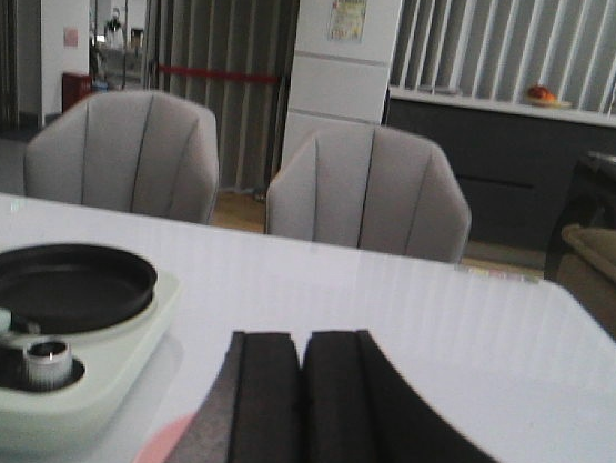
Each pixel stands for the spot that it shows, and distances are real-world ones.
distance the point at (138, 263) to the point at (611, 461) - 47 centimeters
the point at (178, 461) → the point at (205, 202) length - 121 centimeters
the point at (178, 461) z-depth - 7 centimeters
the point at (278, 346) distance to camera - 11 centimeters
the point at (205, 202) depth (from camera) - 126 centimeters
